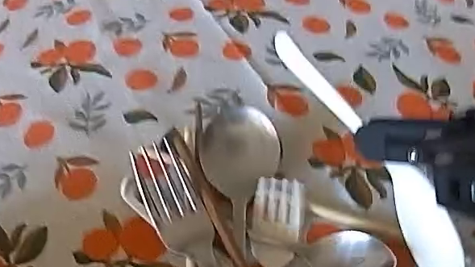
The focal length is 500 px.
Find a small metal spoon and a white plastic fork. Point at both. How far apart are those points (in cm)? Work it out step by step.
Small metal spoon: pixel (352, 260), depth ~ 24.7 cm
White plastic fork: pixel (280, 198), depth ~ 25.3 cm
Difference in the image plane ~ 4.8 cm
Depth difference = 25.3 - 24.7 = 0.6 cm
Distance = sqrt(difference in the image plane**2 + depth difference**2) = sqrt(4.8**2 + 0.6**2) = 4.8 cm
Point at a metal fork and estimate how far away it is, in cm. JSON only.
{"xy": [163, 184], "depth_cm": 24.8}
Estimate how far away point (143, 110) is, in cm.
29.9
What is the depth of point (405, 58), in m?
0.347
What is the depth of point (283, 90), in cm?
31.7
